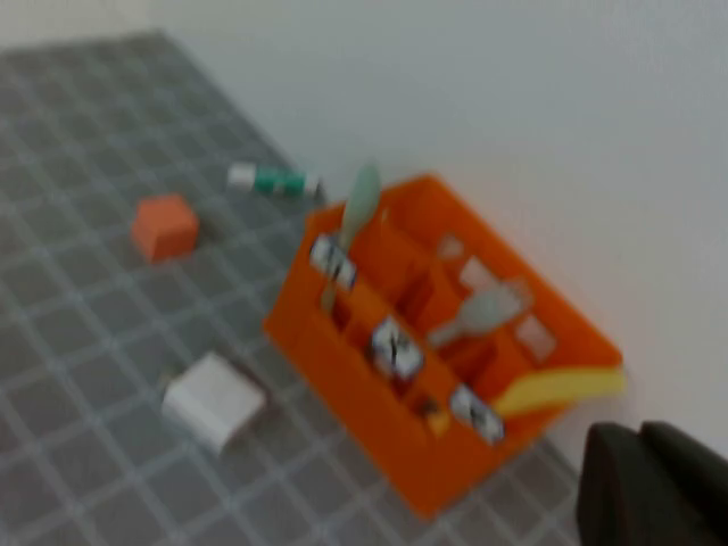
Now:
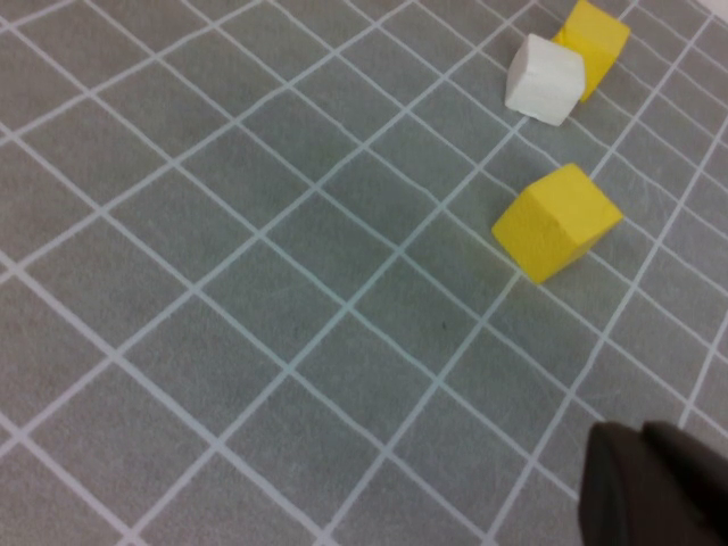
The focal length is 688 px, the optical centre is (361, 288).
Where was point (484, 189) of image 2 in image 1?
out of view
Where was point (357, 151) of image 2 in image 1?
out of view
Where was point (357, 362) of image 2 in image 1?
out of view
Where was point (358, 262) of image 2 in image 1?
out of view
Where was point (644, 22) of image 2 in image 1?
out of view
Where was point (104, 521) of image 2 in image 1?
out of view
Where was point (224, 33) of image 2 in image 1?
out of view
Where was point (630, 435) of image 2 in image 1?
on the gripper
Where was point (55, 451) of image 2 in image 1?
out of view
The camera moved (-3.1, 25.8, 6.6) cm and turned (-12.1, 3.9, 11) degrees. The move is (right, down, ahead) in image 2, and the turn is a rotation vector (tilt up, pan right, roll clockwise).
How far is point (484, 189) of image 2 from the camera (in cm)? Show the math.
Match in image 1: out of view, so can't triangulate
Estimated depth ≈ 34.9 cm
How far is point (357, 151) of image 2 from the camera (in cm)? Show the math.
Match in image 1: out of view, so can't triangulate
Estimated depth ≈ 33.4 cm
